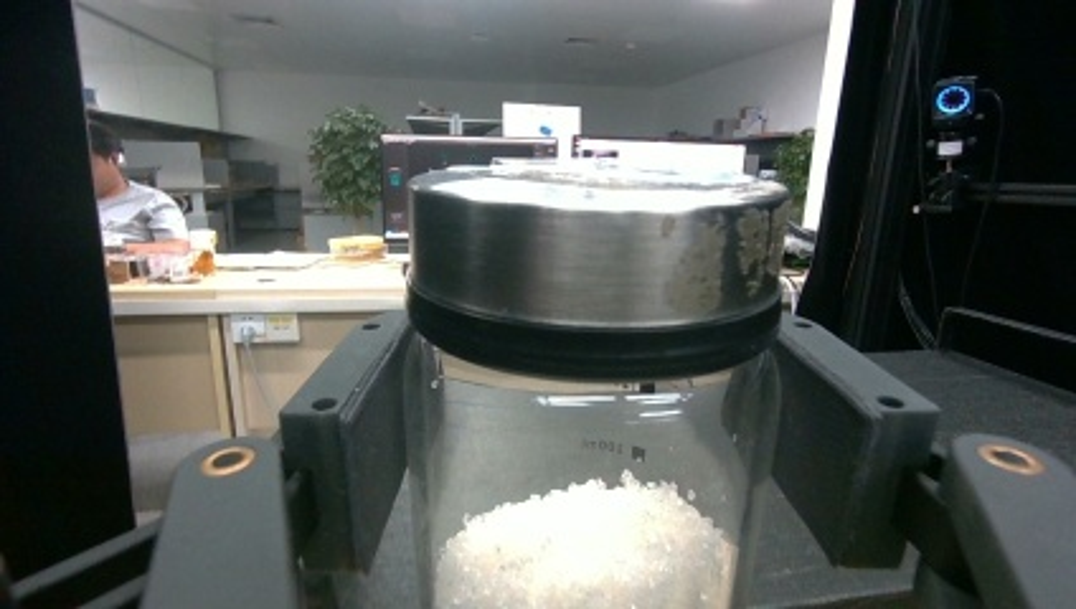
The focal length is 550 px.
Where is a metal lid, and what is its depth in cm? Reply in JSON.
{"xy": [615, 257], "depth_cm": 6.3}
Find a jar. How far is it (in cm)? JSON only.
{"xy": [595, 290], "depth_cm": 6.4}
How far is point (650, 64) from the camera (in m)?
4.912
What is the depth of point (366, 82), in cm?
492.2
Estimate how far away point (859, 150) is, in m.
1.307
